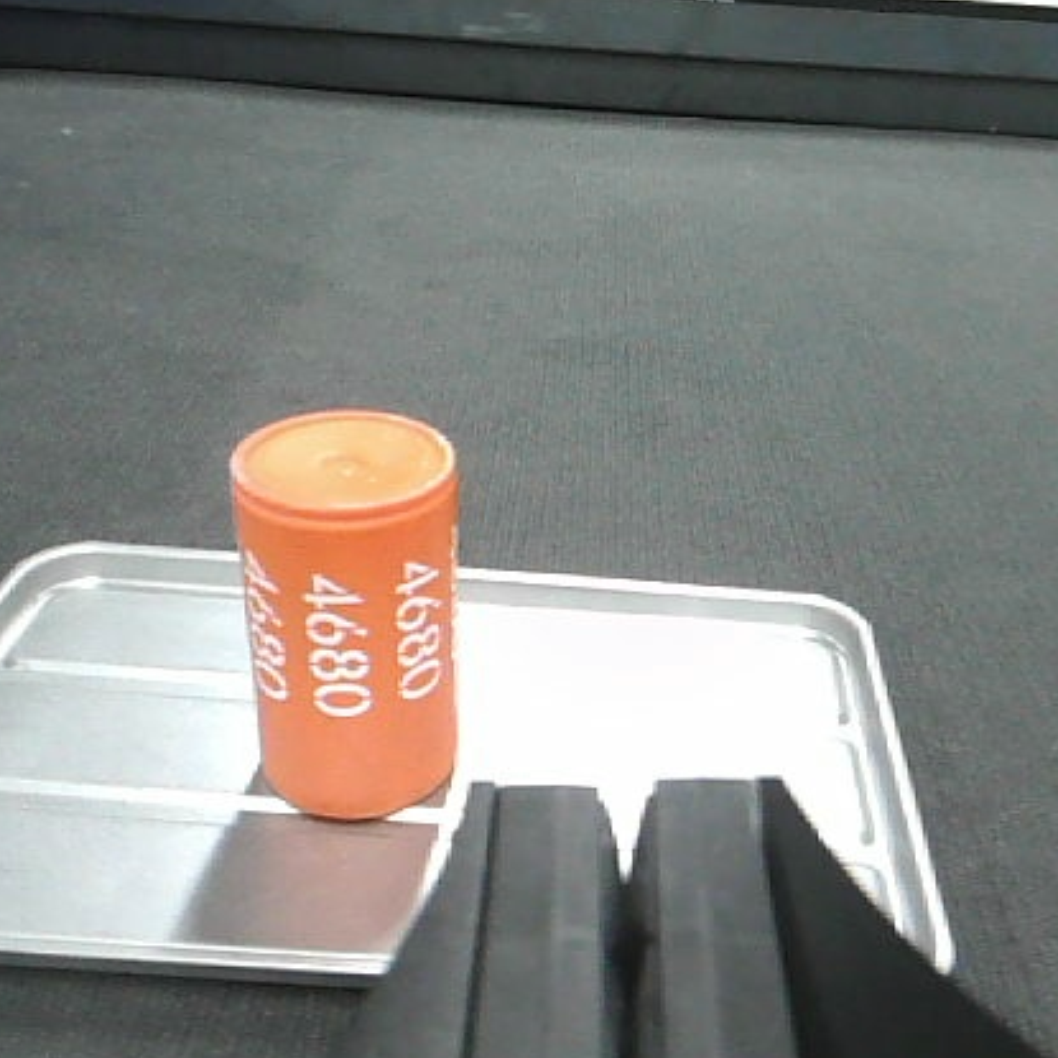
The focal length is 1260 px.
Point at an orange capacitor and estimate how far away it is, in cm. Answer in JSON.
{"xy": [345, 615], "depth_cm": 25.6}
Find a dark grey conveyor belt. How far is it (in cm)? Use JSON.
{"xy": [868, 335], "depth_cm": 57.1}
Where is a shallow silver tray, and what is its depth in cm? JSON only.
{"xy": [664, 669], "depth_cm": 34.0}
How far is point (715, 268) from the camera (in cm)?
63.6
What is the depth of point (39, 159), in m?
0.713
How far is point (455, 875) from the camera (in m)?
0.099
